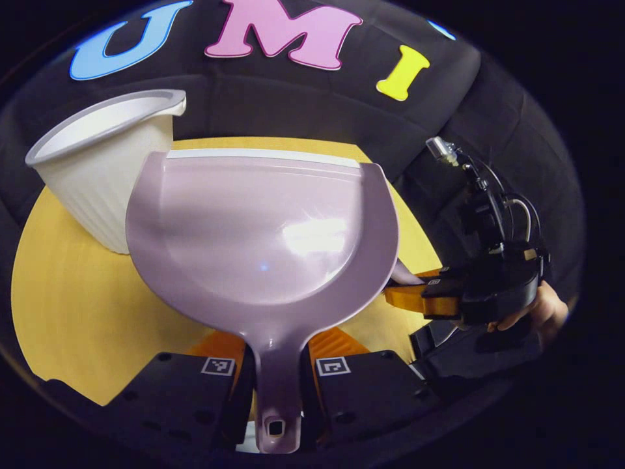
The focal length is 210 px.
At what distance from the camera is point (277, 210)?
0.537 feet

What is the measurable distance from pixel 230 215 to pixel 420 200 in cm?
73.1

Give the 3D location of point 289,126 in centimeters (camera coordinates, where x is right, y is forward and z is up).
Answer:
(-4.3, 43.5, 29.2)

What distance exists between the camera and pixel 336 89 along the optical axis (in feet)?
1.173

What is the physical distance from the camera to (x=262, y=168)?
0.159 meters

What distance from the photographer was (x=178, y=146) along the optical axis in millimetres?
353

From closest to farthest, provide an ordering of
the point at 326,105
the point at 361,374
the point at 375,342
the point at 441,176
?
the point at 361,374 → the point at 375,342 → the point at 326,105 → the point at 441,176

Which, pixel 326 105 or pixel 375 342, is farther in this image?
pixel 326 105

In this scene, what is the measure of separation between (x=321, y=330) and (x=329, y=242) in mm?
83

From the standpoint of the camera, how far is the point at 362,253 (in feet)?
0.552

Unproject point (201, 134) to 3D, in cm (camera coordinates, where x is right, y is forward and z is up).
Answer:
(-24.1, 37.5, 26.5)

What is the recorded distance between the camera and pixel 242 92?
31.2 centimetres

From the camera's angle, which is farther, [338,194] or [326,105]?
[326,105]

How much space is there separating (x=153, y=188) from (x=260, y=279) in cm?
12.1

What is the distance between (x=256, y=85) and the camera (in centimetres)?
30.5

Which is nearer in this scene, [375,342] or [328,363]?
[328,363]

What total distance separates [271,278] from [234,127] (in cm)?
42.1

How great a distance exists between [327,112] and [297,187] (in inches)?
14.98

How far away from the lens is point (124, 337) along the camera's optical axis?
0.153 metres

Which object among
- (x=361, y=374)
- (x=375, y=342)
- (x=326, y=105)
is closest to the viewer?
(x=361, y=374)

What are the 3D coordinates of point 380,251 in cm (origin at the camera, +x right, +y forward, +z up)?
(5.4, 15.7, -1.5)

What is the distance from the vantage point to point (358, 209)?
184 millimetres

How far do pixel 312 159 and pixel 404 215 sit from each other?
0.340m
